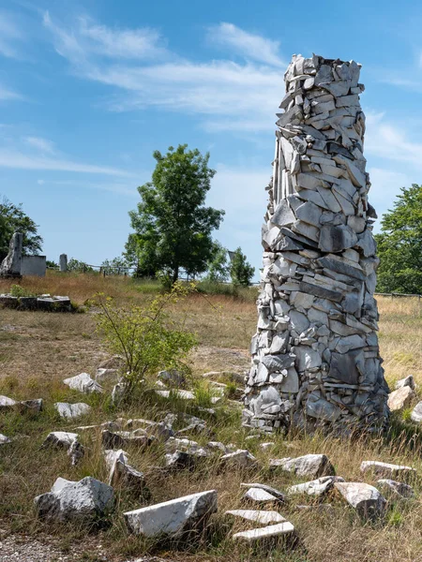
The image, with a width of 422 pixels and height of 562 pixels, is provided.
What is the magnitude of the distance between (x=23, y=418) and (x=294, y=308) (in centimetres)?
340

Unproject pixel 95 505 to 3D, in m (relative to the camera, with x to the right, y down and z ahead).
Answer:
(-0.83, 1.61, 4.19)

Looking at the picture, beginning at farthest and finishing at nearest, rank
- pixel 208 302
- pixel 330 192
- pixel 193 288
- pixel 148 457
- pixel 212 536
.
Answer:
pixel 208 302
pixel 193 288
pixel 330 192
pixel 148 457
pixel 212 536

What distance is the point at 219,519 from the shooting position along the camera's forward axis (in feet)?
13.4

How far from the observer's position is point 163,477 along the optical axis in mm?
4812

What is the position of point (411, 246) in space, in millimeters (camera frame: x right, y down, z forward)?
(14358, -2455, 41875)

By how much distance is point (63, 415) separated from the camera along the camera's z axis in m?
6.87

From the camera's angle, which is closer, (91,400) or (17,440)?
(17,440)

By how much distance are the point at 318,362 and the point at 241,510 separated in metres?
2.98

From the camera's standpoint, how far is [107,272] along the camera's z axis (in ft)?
125

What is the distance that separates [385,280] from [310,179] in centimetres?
3646

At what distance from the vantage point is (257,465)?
5328 mm

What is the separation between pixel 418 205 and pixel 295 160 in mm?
40424

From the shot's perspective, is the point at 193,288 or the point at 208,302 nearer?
the point at 193,288

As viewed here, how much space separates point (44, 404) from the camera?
7.43m

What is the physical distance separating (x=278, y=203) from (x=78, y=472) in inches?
160

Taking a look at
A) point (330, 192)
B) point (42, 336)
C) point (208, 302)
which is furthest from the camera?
point (208, 302)

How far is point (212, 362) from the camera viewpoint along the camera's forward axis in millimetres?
11523

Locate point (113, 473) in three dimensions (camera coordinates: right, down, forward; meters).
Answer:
(-0.76, 1.51, 4.58)

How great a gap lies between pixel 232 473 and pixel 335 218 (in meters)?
3.50

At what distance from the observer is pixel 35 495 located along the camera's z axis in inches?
181

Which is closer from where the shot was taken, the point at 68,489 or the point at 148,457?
the point at 68,489

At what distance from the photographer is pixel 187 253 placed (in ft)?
103
